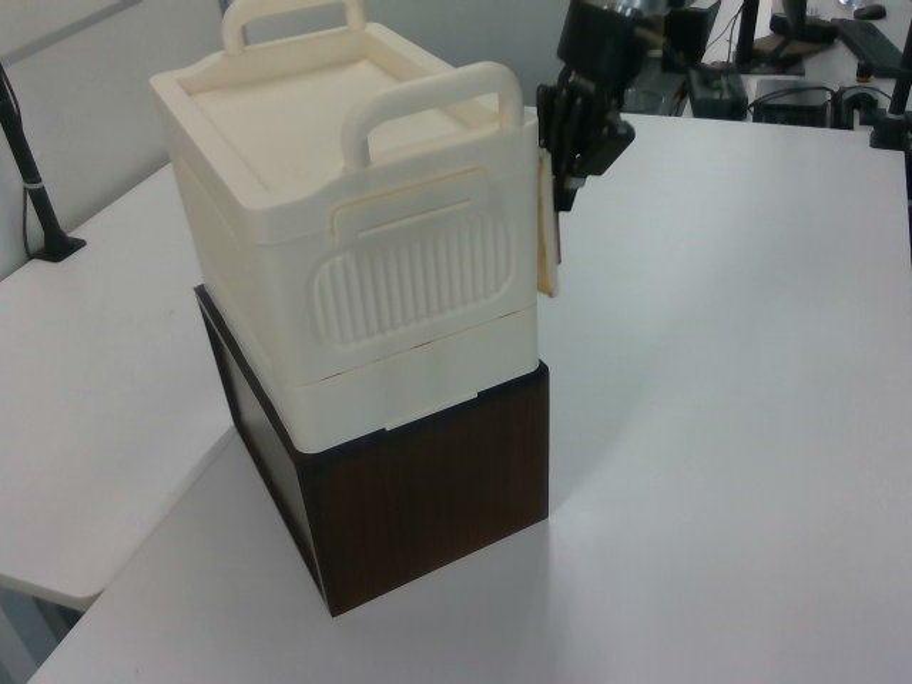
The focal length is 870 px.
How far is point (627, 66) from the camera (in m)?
0.718
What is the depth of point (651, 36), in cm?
72.1
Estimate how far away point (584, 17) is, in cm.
70.8
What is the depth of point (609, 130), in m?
0.718
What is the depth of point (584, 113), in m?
0.747
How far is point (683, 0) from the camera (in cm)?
70.5
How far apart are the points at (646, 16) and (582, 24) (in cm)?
5.3
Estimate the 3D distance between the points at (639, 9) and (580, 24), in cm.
4.8
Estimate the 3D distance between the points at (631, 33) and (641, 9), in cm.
2.1
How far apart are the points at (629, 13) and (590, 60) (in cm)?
4.6
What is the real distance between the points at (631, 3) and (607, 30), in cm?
2.8
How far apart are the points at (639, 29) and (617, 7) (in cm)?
2.6
